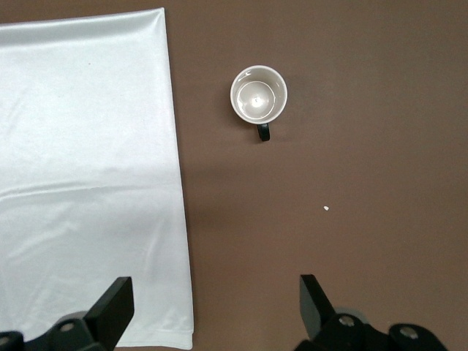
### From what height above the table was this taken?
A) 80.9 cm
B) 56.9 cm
B

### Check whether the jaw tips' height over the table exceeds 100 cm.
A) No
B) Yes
A

